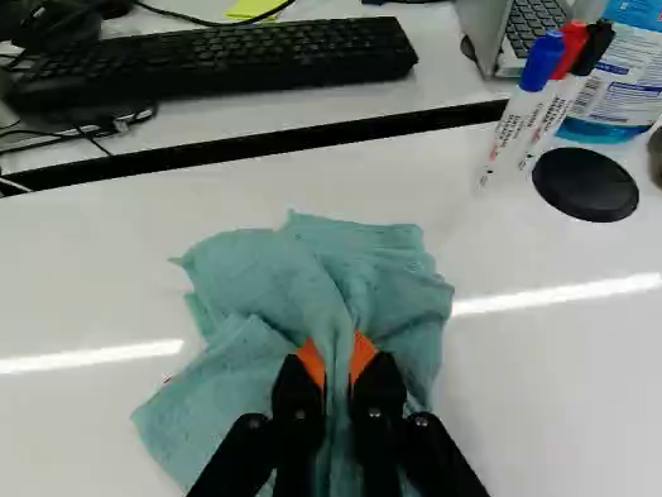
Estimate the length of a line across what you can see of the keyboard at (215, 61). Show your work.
True size ≈ 43.8 cm
Edges: (15, 80), (410, 44)
Size in pixels = sqrt((410 - 15)^2 + (80 - 44)^2) = 397 px
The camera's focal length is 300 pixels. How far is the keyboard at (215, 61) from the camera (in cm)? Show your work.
Depth = focal length * true size / size in pixels = 300 * 43.8 / 397 = 33.1 cm
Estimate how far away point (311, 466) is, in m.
0.109
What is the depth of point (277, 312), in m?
0.190
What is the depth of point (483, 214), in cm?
25.7
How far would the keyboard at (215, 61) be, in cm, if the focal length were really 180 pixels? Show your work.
Depth = focal length * true size / size in pixels = 180 * 43.8 / 397 = 19.9 cm
